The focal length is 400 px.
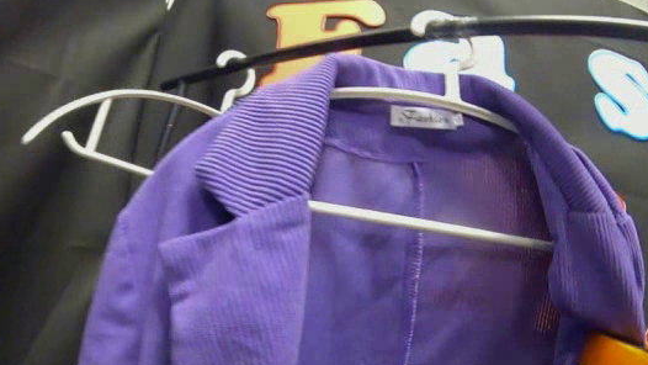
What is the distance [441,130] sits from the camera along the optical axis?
0.893 feet

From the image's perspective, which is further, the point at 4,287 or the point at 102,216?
the point at 102,216

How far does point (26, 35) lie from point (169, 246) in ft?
2.104

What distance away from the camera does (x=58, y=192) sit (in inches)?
24.64

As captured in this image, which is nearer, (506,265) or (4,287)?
(506,265)

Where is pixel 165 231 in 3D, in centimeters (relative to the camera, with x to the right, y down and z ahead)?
(-9.0, 3.1, 21.1)

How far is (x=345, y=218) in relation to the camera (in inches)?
10.22

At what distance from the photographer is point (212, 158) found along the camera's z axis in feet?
0.712

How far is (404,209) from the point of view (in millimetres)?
264

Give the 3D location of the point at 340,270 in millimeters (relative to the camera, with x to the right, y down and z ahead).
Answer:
(13, 67, 261)

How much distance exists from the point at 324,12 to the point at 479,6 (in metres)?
0.376

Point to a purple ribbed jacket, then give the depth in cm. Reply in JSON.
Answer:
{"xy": [292, 296], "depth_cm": 19.1}

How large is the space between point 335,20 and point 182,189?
0.753 metres

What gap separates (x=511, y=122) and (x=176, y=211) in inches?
9.36

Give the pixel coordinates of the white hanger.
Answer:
(415, 223)

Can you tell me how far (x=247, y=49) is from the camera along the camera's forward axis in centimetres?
84.7

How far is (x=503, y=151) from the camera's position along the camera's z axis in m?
0.268

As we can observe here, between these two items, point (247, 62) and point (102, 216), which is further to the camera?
point (102, 216)

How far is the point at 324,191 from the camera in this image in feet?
0.853
